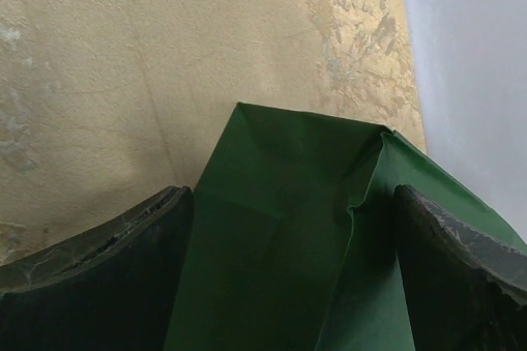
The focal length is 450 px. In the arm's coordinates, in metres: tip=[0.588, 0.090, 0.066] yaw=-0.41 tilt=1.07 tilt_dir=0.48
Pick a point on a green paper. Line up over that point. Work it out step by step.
Green paper: at (289, 297)
Going straight down, the gripper lands at: (290, 192)
Gap right in the picture ≈ -0.014 m
Gap up in the picture ≈ -0.027 m
Picture right, in the arm's axes = (cos(yaw), sin(yaw)) = (cos(-0.41), sin(-0.41)) = (0.917, -0.399)
Picture up, in the arm's axes = (-sin(yaw), cos(yaw)) = (0.399, 0.917)
Move = gap right × picture right + gap up × picture up = -0.014 × (0.917, -0.399) + (-0.027) × (0.399, 0.917) = (-0.024, -0.019) m
Target = tip + move = (0.588, 0.090) + (-0.024, -0.019) = (0.564, 0.071) m
Length of the move = √((-0.024)² + (-0.019)²) = 0.031 m
Already lined up (within 0.02 m)? 0.031 ≥ 0.02, so no
